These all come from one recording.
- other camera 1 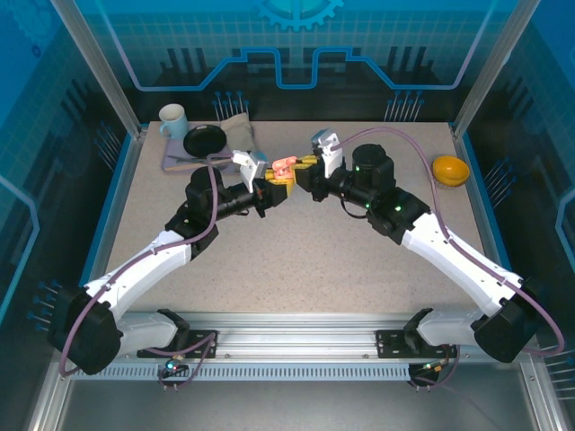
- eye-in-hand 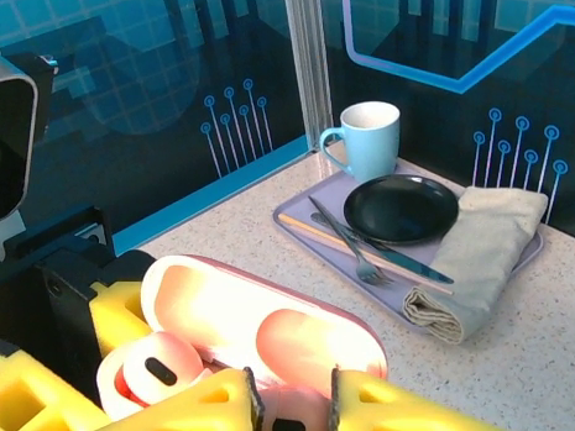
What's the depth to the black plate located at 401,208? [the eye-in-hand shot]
657 millimeters
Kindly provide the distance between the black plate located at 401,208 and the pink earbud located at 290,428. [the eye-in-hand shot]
594 millimeters
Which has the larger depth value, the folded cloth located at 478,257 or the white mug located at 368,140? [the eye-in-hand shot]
the white mug
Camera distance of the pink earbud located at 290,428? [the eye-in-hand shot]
86 millimeters
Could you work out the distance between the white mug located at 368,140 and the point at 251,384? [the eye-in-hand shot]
616 millimeters
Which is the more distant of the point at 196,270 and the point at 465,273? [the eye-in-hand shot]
the point at 465,273
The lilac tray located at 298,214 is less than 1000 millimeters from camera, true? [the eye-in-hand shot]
yes
